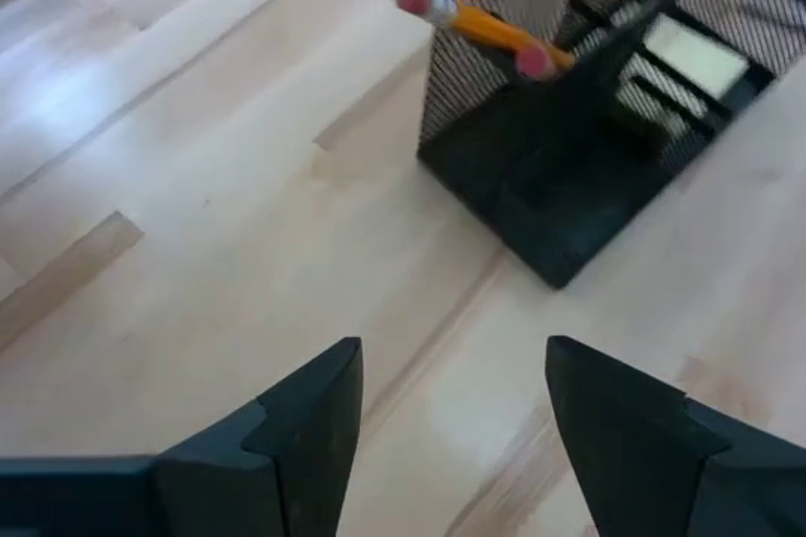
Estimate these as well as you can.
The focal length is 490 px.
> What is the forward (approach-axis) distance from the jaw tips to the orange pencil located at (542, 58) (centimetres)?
about 11.2 centimetres
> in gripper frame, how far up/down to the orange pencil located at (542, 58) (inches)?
2.8 inches up
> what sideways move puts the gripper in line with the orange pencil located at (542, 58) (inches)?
1.6 inches right
